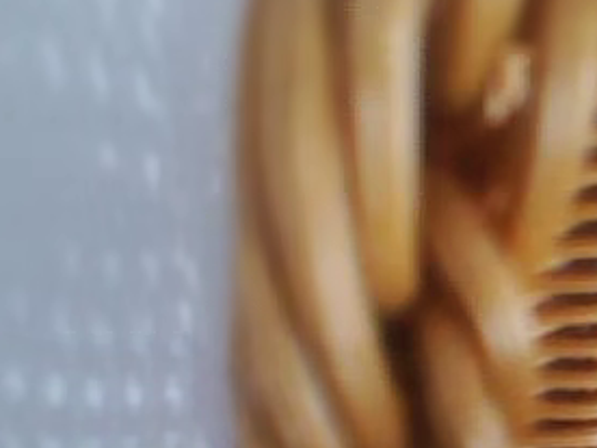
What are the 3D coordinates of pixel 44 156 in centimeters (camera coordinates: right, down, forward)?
(-3.2, -0.8, 14.3)

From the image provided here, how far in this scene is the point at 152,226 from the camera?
0.150m

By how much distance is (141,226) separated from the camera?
5.89 inches

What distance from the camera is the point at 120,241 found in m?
0.150

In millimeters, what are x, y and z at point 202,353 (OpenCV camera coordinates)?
(-14, 19, 160)

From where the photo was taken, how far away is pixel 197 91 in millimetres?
144

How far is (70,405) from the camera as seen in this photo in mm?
158

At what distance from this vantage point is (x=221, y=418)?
0.165 m

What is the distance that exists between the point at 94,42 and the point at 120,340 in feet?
0.138

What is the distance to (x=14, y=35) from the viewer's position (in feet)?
0.446

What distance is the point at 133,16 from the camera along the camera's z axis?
0.138 meters

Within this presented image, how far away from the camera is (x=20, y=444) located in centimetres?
15.9

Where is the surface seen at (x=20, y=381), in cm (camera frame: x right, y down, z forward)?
(-3.8, 2.2, 15.5)
